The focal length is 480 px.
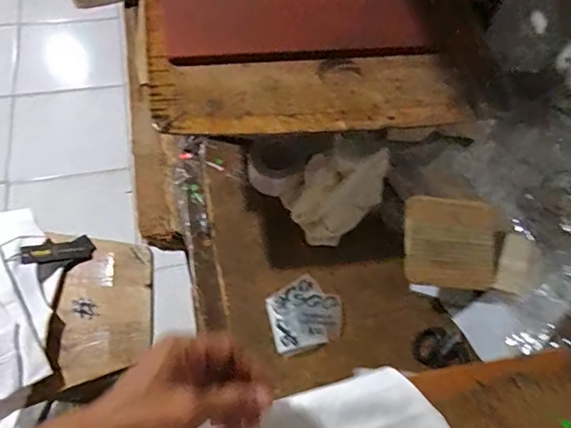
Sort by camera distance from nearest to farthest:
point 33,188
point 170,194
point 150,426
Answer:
point 150,426 → point 170,194 → point 33,188

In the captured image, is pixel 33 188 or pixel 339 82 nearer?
pixel 339 82

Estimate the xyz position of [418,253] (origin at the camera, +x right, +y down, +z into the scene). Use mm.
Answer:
(160, 47, 576)

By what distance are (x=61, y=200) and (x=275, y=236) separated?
1316 millimetres

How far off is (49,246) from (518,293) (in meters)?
0.69

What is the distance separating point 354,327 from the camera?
577mm

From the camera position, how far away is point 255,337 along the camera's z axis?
1.851ft

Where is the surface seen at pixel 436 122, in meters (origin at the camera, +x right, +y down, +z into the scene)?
(0.179, -0.109, 0.570)

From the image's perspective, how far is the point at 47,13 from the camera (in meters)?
2.15

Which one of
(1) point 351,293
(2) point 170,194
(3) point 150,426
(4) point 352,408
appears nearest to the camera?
(3) point 150,426

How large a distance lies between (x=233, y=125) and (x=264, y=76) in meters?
0.08

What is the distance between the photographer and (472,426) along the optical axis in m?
0.39

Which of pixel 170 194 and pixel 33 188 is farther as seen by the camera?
pixel 33 188

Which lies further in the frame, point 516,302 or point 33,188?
point 33,188

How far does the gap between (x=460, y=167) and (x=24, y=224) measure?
0.69 metres

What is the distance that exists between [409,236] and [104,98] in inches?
62.43

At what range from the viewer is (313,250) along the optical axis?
63.0 cm

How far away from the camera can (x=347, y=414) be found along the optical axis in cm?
38.6

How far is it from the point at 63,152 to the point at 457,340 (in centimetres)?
156.3

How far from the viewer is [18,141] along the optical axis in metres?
1.76

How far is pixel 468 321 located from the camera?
0.58 meters

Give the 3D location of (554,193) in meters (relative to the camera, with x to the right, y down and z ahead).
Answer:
(0.380, -0.029, 0.676)

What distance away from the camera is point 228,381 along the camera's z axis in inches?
13.03
